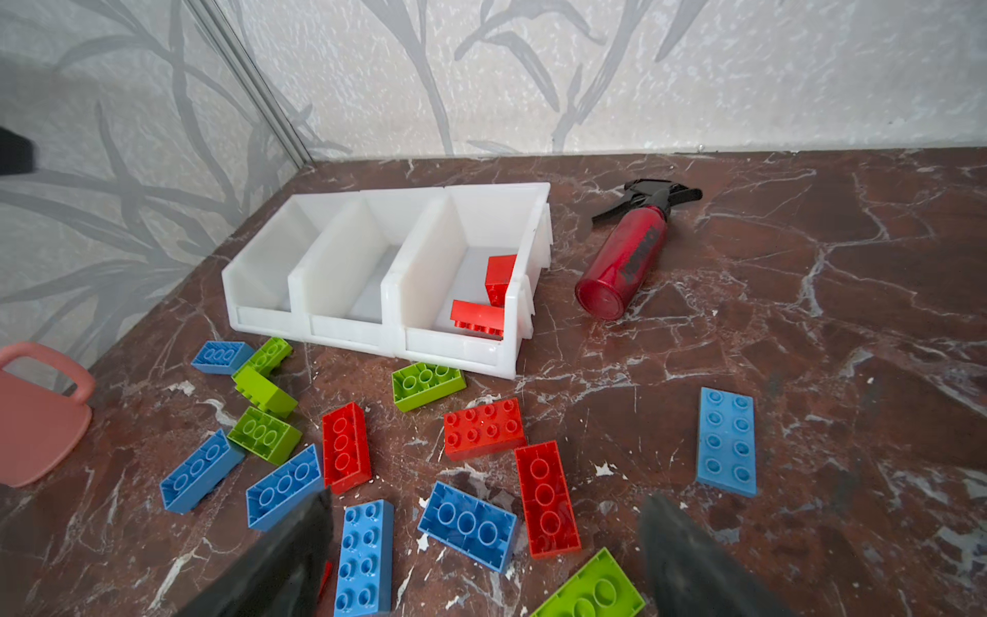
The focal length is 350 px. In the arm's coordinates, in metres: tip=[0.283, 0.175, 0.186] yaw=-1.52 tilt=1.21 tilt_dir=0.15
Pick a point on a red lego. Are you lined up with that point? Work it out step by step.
Red lego: at (553, 534)
Where the gripper would land if lowered straight down: (548, 584)
Error right in the image ≈ 0.008 m
Error up in the image ≈ 0.022 m
Image right, in the arm's axes = (cos(yaw), sin(yaw)) = (cos(-1.52), sin(-1.52)) = (0.051, -0.999)
Image up, in the arm's axes = (-sin(yaw), cos(yaw)) = (0.999, 0.051)
Move = error right × image right + error up × image up = 0.008 × (0.051, -0.999) + 0.022 × (0.999, 0.051) = (0.022, -0.007) m
Goal = tip + move = (0.283, 0.175) + (0.022, -0.007) = (0.305, 0.168) m
Distance to move = √(0.022² + (-0.007)²) = 0.023 m
Lined up (within 0.02 m)? 0.023 ≥ 0.02, so no
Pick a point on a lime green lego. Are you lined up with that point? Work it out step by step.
Lime green lego: at (423, 382)
Where the gripper would land if lowered straight down: (548, 584)
Error right in the image ≈ -0.092 m
Error up in the image ≈ 0.140 m
Image right, in the arm's axes = (cos(yaw), sin(yaw)) = (cos(-1.52), sin(-1.52)) = (0.051, -0.999)
Image up, in the arm's axes = (-sin(yaw), cos(yaw)) = (0.999, 0.051)
Move = error right × image right + error up × image up = -0.092 × (0.051, -0.999) + 0.140 × (0.999, 0.051) = (0.135, 0.099) m
Goal = tip + move = (0.283, 0.175) + (0.135, 0.099) = (0.418, 0.274) m
Distance to move = √(0.135² + 0.099²) = 0.167 m
Lined up (within 0.02 m)? 0.167 ≥ 0.02, so no
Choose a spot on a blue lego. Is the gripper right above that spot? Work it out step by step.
Blue lego: at (725, 459)
Where the gripper would land if lowered straight down: (548, 584)
Error right in the image ≈ 0.126 m
Error up in the image ≈ 0.057 m
Image right, in the arm's axes = (cos(yaw), sin(yaw)) = (cos(-1.52), sin(-1.52)) = (0.051, -0.999)
Image up, in the arm's axes = (-sin(yaw), cos(yaw)) = (0.999, 0.051)
Move = error right × image right + error up × image up = 0.126 × (0.051, -0.999) + 0.057 × (0.999, 0.051) = (0.063, -0.123) m
Goal = tip + move = (0.283, 0.175) + (0.063, -0.123) = (0.346, 0.052) m
Distance to move = √(0.063² + (-0.123)²) = 0.138 m
Lined up (within 0.02 m)? 0.138 ≥ 0.02, so no
